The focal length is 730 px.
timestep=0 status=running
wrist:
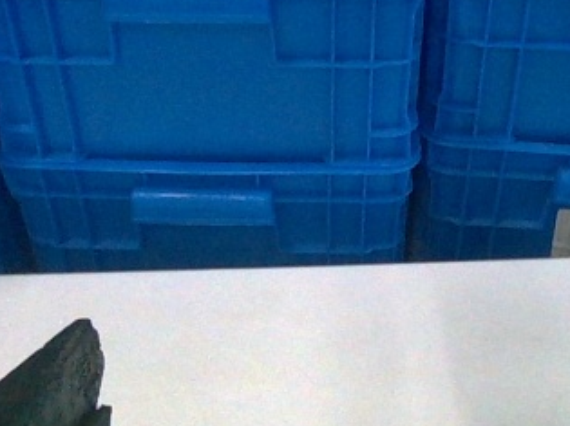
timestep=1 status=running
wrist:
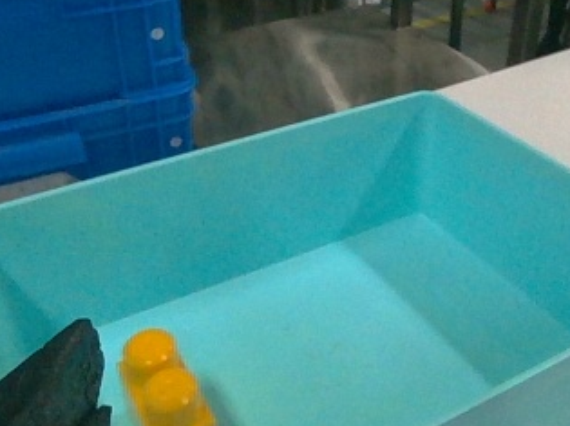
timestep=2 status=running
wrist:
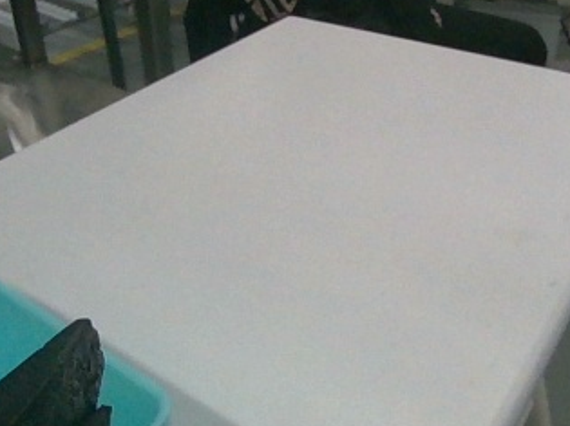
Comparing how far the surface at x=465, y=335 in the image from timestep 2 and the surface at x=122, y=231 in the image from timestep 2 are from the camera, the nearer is the surface at x=465, y=335 in the image from timestep 2.
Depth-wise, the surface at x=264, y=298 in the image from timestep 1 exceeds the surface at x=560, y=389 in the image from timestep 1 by 7.0 inches.
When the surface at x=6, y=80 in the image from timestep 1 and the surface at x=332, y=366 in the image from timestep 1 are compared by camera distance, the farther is the surface at x=6, y=80 in the image from timestep 1.
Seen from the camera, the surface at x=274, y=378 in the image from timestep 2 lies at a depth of 17.0 inches.
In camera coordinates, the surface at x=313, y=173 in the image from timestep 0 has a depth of 20.9 inches.
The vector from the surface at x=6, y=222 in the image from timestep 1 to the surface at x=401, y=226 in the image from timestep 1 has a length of 10.6 inches.
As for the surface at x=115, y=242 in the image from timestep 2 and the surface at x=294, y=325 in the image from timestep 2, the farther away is the surface at x=115, y=242 in the image from timestep 2.
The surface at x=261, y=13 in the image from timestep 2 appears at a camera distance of 54.7 inches.
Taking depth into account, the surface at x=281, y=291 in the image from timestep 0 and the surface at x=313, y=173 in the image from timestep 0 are 3.6 inches apart.
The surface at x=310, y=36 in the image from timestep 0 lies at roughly 18.7 inches from the camera.
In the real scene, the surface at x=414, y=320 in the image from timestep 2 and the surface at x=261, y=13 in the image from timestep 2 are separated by 40.9 inches, point to point.
